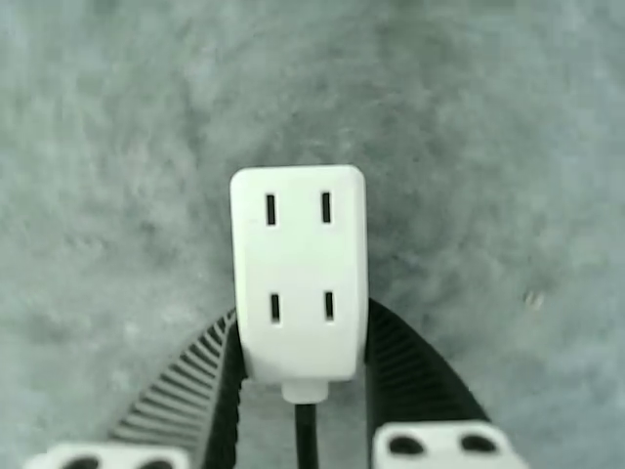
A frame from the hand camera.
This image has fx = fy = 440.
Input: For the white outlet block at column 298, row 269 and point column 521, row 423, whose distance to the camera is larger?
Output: point column 521, row 423
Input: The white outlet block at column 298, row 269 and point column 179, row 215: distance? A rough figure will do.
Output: 34 mm
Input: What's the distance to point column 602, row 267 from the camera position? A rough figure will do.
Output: 122 mm
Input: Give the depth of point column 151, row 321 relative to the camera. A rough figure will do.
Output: 119 mm
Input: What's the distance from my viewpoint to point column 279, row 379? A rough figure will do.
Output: 107 mm
